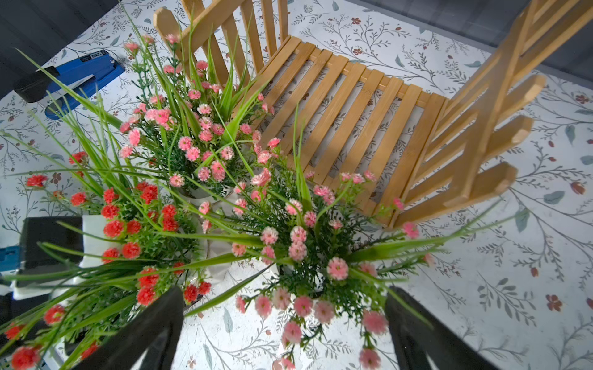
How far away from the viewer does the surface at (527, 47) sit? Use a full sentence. Along the camera's viewing axis, the surface at (527, 47) is 176mm out.
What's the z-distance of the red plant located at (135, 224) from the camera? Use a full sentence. The depth of the red plant located at (135, 224) is 153mm.
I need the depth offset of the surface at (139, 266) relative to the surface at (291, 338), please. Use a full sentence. Seen from the camera, the surface at (139, 266) lies further off than the surface at (291, 338) by about 41mm.
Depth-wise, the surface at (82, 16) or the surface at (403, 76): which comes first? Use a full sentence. Of the two, the surface at (82, 16) and the surface at (403, 76), the one nearest the camera is the surface at (403, 76).
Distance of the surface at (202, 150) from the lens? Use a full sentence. As far as I can tell, the surface at (202, 150) is 169mm from the camera.
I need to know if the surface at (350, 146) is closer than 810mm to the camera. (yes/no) yes
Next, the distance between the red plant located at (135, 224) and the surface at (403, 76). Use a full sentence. The segment joining the red plant located at (135, 224) and the surface at (403, 76) has a length of 427mm.
